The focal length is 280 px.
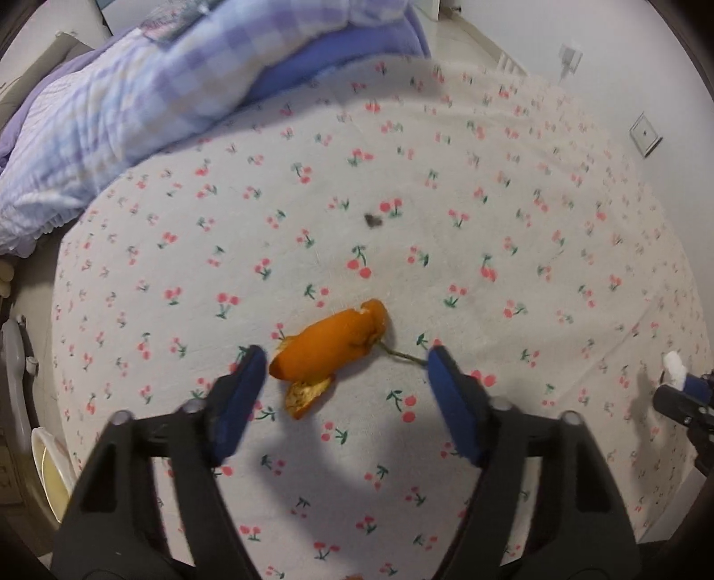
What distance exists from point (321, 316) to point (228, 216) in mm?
96

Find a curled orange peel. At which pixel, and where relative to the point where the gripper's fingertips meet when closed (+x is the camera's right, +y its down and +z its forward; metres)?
(326, 348), offset (-0.009, -0.006, -0.014)

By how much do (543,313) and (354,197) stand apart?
0.461 feet

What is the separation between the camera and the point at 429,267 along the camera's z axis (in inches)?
5.88

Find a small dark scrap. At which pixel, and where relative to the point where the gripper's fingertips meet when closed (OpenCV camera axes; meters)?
(371, 220), offset (0.015, -0.072, 0.031)

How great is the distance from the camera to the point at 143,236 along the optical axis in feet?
0.573

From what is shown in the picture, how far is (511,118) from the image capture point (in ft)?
0.646

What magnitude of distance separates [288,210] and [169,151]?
16.5 cm

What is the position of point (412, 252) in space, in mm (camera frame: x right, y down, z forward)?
(37, -16, 153)

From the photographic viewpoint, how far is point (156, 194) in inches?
7.42

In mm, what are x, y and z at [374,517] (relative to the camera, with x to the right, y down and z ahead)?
(15, 124, 104)

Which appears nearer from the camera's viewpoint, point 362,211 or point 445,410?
point 445,410

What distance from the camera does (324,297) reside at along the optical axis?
14.8 cm

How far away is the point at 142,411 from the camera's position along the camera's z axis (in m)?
0.129

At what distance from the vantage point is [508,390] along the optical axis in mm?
122

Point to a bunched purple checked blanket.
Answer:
(134,112)

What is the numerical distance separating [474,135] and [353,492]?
26.3 centimetres

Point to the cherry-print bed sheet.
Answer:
(446, 179)

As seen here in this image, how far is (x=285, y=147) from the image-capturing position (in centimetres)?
18.8

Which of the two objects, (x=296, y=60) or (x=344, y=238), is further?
(x=296, y=60)

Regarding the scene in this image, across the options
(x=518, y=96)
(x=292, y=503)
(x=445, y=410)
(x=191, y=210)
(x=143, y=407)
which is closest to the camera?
(x=445, y=410)
